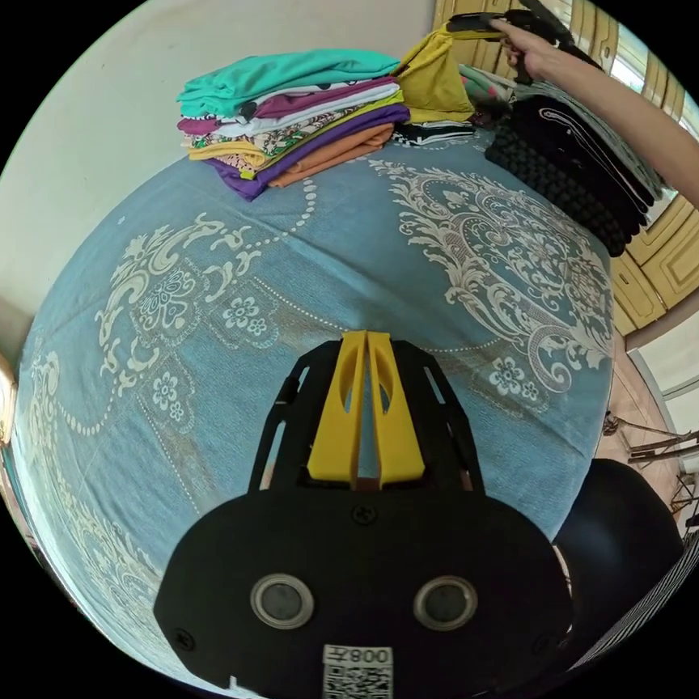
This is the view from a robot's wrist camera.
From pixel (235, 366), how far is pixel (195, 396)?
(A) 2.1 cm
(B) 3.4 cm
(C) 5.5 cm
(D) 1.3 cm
C
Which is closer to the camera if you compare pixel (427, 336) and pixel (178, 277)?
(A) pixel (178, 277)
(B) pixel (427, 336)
B
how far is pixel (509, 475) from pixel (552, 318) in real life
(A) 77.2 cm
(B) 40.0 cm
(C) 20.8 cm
C
